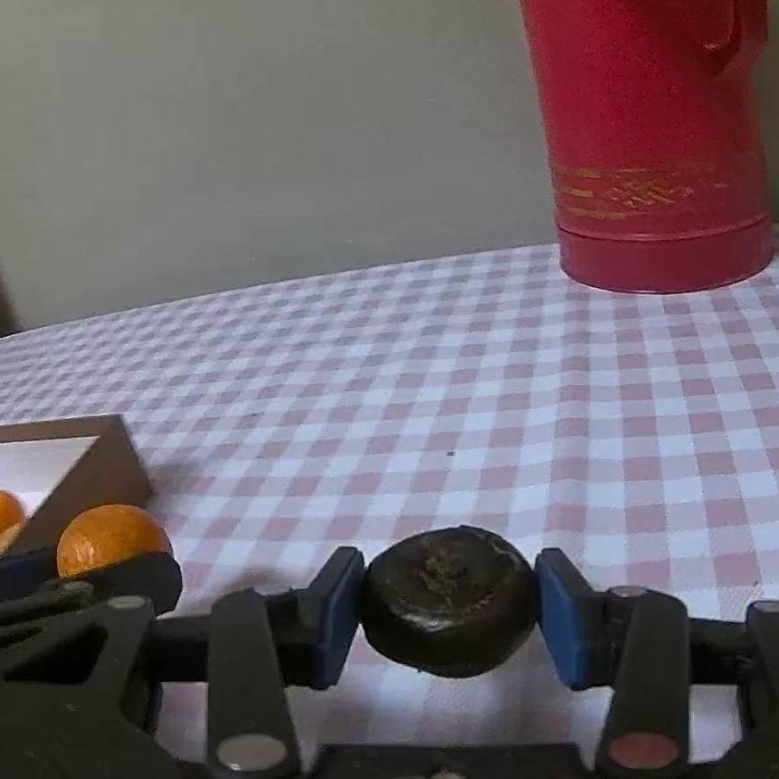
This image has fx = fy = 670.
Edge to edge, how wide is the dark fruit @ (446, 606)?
3.5 cm
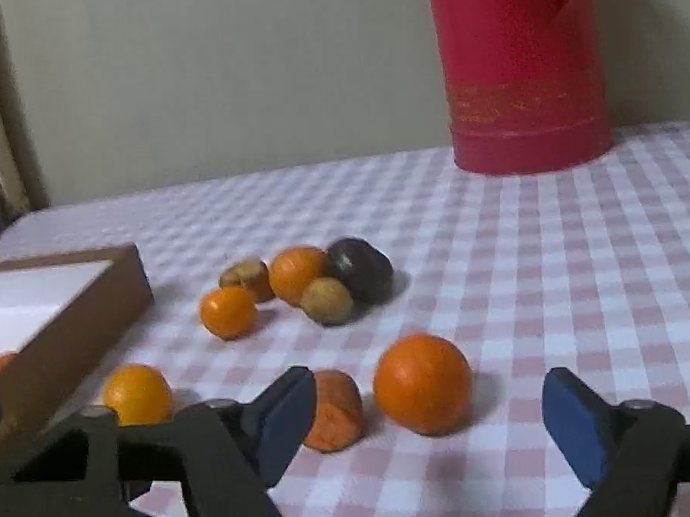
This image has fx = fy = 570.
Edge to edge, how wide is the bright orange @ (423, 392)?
3.9 cm
